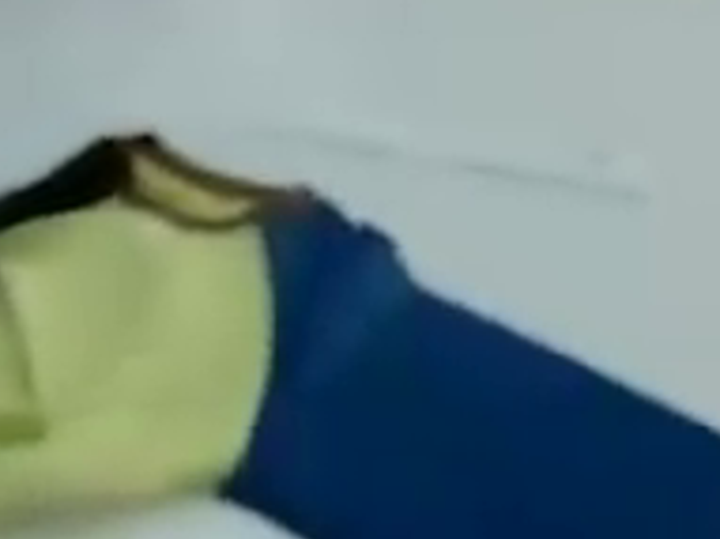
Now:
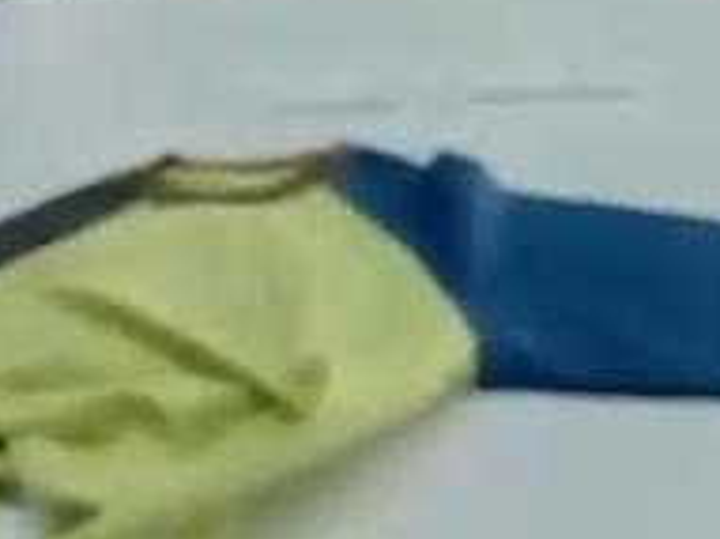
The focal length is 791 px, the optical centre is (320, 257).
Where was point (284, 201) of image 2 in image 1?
[212, 235]
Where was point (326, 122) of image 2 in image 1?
[315, 160]
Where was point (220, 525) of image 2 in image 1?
out of view
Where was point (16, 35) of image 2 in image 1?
[147, 0]
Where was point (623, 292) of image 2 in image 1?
[442, 441]
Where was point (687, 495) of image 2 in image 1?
out of view
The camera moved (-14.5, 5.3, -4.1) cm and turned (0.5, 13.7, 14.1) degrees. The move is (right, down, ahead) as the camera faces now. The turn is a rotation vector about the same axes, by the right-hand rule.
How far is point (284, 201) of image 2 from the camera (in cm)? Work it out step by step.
Same point in image 1: (212, 235)
Lens distortion: small
With the camera's turn undone = (212, 235) rotated by (-0.5, -13.7, -14.1) degrees = (9, 294)
Parallax in x = 9 − 284 = -275 px
Pixels from centre = 9 − 320 = -311 px
Depth = (focal length × move right − pixels from centre × move ahead) / parallax = (791 × (-14.5) − (-311) × (-4.1)) / (-275) = (-11469.5 − 1275.1) / (-275) = -12744.6 / (-275) = 46.3 cm
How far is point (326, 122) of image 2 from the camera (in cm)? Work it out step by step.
Same point in image 1: (315, 160)
Lens distortion: small
With the camera's turn undone = (315, 160) rotated by (-0.5, -13.7, -14.1) degrees = (100, 192)
Parallax in x = 100 − 326 = -226 px
Pixels from centre = 100 − 320 = -220 px
Depth = (focal length × move right − pixels from centre × move ahead) / parallax = (791 × (-14.5) − (-220) × (-4.1)) / (-226) = (-11469.5 − 902) / (-226) = -12371.5 / (-226) = 54.7 cm
